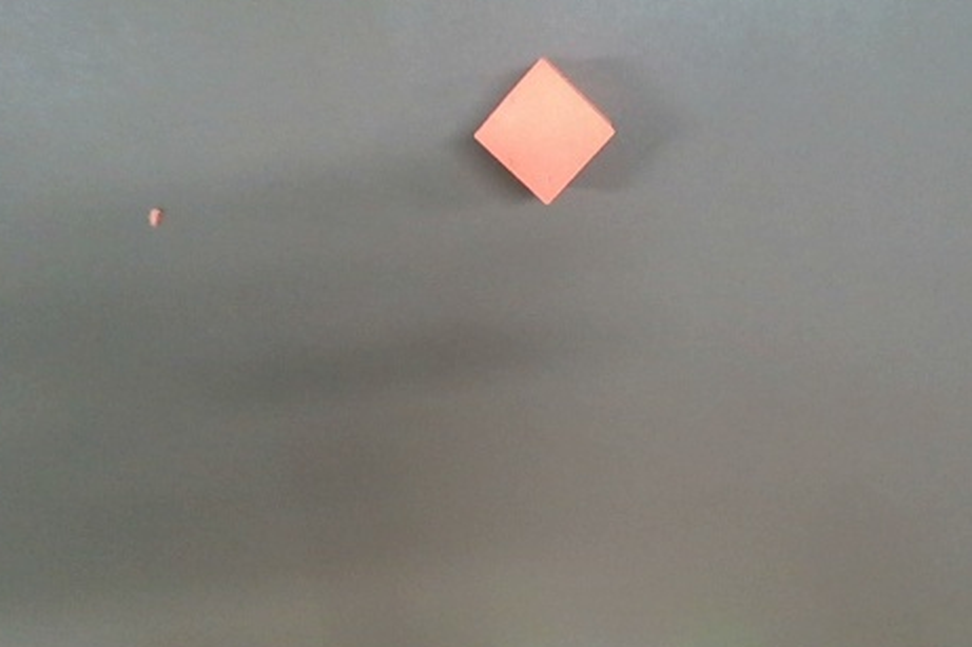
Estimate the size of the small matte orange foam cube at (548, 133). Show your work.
True size ≈ 5.9 cm
Edges: (506, 95), (583, 165)
Apparent size = √((583 - 506)² + (165 - 95)²) = 104 px
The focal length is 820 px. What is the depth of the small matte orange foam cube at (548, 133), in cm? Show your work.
Depth = focal length × true size / apparent size = 820 × 5.9 / 104 = 46.5 cm
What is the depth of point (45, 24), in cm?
50.7
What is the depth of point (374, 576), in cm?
66.8
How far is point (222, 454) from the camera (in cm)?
62.5
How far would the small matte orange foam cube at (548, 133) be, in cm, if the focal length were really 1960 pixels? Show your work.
Depth = focal length × true size / apparent size = 1960 × 5.9 / 104 = 111.2 cm
